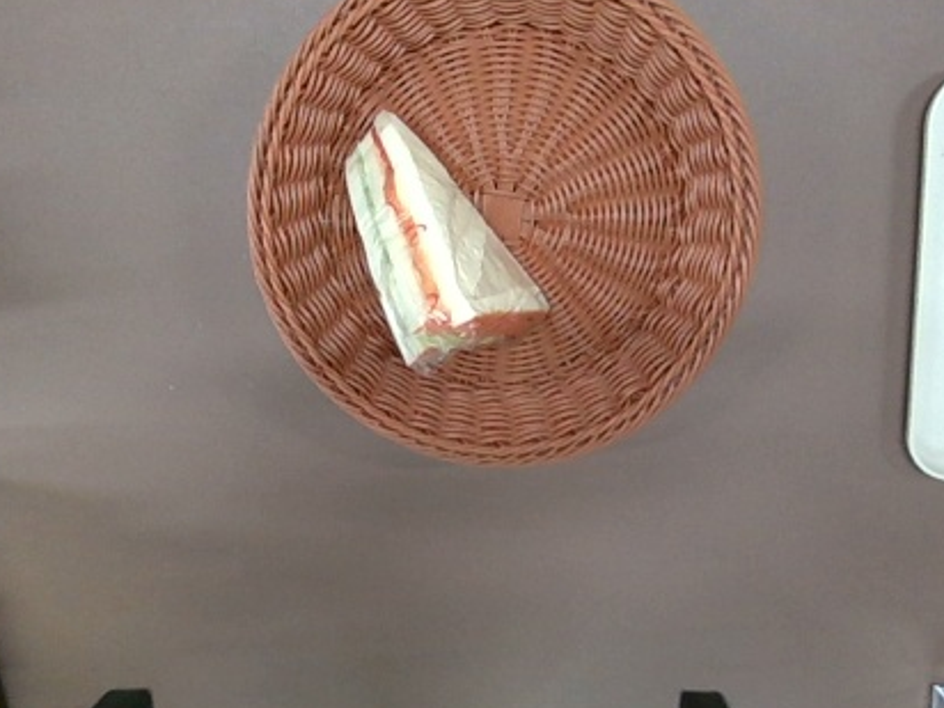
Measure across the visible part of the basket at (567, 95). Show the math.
Actual size ≈ 28.8 cm
Edges: (250, 202), (757, 202)
Apparent size = 757 − 250 = 507 px
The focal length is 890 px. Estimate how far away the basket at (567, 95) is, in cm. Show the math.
Distance from the camera = focal length × actual size ÷ apparent size = 890 × 28.8 ÷ 507 = 50.6 cm
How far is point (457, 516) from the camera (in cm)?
62.1
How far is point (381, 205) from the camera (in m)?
0.497
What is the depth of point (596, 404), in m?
0.558
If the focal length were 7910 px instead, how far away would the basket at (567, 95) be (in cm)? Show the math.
Distance from the camera = focal length × actual size ÷ apparent size = 7910 × 28.8 ÷ 507 = 449.3 cm
